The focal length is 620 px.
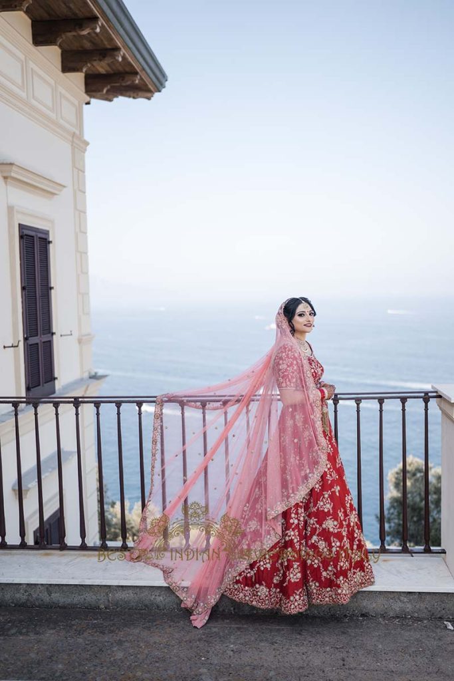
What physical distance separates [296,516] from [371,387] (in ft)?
228

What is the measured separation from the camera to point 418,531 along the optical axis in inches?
947

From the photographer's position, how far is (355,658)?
2.97m

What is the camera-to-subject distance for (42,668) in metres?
2.96

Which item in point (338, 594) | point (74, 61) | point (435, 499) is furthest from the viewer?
point (435, 499)

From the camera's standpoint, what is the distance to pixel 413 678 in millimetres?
2795

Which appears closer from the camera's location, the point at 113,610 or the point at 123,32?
the point at 113,610

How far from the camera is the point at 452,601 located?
11.0 ft

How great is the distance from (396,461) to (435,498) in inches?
894

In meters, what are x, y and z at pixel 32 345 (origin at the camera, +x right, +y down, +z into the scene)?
(-2.14, 0.05, 6.85)

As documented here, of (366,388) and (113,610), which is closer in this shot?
(113,610)

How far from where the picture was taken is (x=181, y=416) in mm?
3584

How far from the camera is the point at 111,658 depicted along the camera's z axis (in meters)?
3.03

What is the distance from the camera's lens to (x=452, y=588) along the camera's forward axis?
131 inches

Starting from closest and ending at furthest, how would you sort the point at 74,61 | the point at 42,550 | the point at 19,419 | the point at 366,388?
the point at 42,550
the point at 19,419
the point at 74,61
the point at 366,388

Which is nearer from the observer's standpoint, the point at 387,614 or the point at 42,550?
the point at 387,614

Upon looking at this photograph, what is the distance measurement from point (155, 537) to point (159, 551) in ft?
0.31

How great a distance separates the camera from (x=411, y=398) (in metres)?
3.94

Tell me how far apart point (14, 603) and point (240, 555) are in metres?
1.39

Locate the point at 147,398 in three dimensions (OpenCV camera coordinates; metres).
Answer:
(-0.47, 0.34, 3.70)

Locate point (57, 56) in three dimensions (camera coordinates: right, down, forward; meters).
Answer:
(-2.00, -3.35, 7.35)

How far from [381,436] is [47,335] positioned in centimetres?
470

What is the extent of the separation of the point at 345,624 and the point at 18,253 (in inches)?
191
